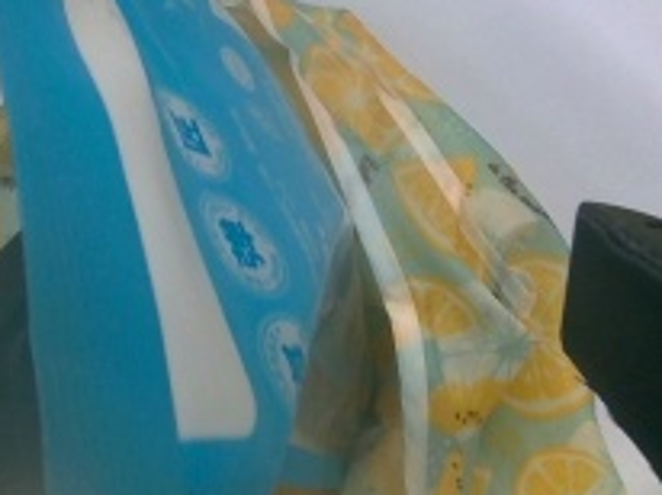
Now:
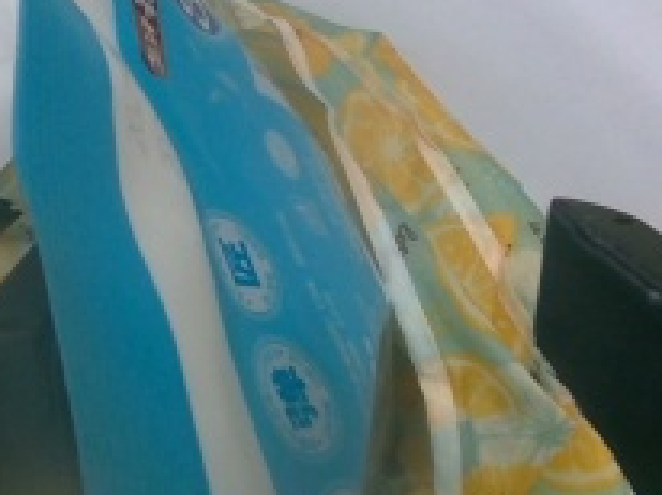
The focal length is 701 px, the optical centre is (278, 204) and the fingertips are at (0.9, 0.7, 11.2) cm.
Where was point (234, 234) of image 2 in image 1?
[185, 111]
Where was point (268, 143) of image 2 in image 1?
[223, 56]
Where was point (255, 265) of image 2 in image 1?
[206, 140]
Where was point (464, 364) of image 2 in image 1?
[428, 286]
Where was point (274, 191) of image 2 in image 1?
[228, 93]
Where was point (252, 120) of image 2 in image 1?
[207, 35]
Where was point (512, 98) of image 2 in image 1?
[475, 66]
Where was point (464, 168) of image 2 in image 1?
[424, 116]
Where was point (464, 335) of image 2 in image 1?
[427, 258]
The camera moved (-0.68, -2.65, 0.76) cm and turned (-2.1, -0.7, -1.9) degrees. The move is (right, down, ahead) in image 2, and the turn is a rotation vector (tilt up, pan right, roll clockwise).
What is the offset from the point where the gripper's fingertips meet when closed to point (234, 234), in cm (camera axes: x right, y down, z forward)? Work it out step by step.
Match in image 1: (185, 111)
Lens distortion: small
With the camera's turn undone = (185, 111) rotated by (2.1, 0.7, 1.9) degrees = (197, 82)
Parallax in y = 82 - 234 = -152 px
Pixels from centre = 82 - 204 = -122 px
Depth = (focal length * move down - pixels from centre * move ahead) / parallax = (701 * (-2.65) - (-122) * 0.76) / (-152) = (-1857.65 - (-92.72)) / (-152) = -1764.93 / (-152) = 11.6 cm
Right of the camera = (x - centre x) * depth / focal length = (234 - 278) * 11.6 / 701 = -0.7 cm
Down from the camera = (y - centre y) * depth / focal length = (234 - 204) * 11.6 / 701 = 0.5 cm
Offset = (right, down, depth) - fingertips = (-0.7, 0.5, 11.6) - (0.9, 0.7, 11.2) = (-1.6, -0.2, 0.4) cm
Between the fingers? yes
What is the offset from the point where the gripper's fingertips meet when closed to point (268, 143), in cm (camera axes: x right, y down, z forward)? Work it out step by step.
Match in image 1: (223, 56)
Lens distortion: small
With the camera's turn undone = (223, 56) rotated by (2.1, 0.7, 1.9) degrees = (237, 27)
Parallax in y = 27 - 143 = -116 px
Pixels from centre = 27 - 204 = -177 px
Depth = (focal length * move down - pixels from centre * move ahead) / parallax = (701 * (-2.65) - (-177) * 0.76) / (-116) = (-1857.65 - (-134.52)) / (-116) = -1723.13 / (-116) = 14.9 cm
Right of the camera = (x - centre x) * depth / focal length = (268 - 278) * 14.9 / 701 = -0.2 cm
Down from the camera = (y - centre y) * depth / focal length = (143 - 204) * 14.9 / 701 = -1.3 cm
Offset = (right, down, depth) - fingertips = (-0.2, -1.3, 14.9) - (0.9, 0.7, 11.2) = (-1.1, -2.0, 3.7) cm
Between the fingers? no
